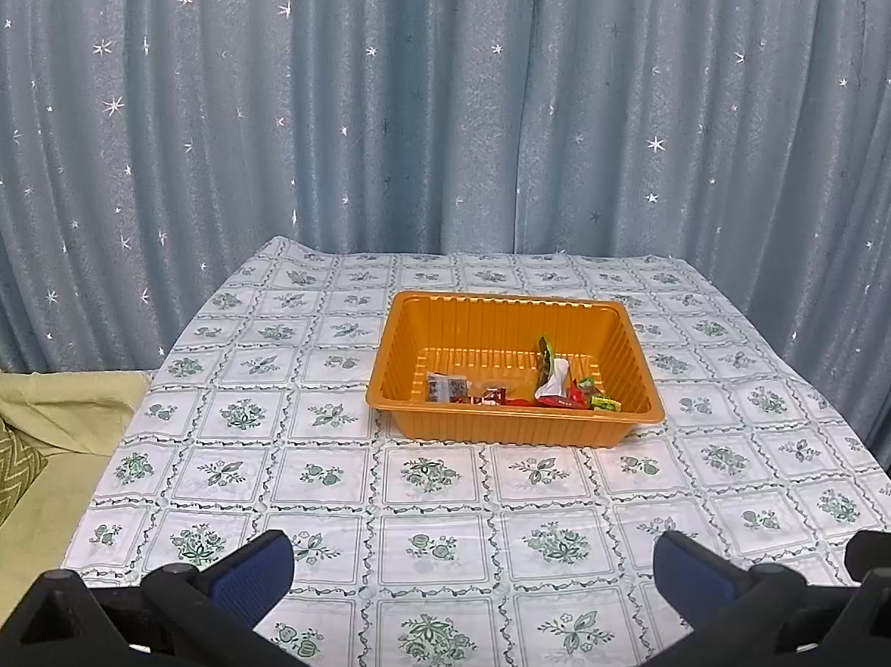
What's the minimum gripper opening that fits around the orange tray at x=488, y=431 (m)? around 0.274 m
Which of these is closer to the viewer: the orange tray at x=488, y=431 or the pale green sofa at x=46, y=407? the orange tray
How far is the pale green sofa at x=46, y=407 located from the orange tray at x=488, y=431 (m)? around 0.990 m
